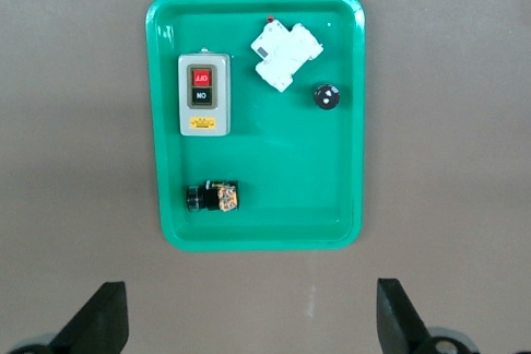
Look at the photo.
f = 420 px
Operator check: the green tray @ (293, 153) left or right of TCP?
right
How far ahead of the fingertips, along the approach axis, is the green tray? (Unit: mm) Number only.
401
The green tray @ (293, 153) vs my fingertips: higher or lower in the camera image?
higher
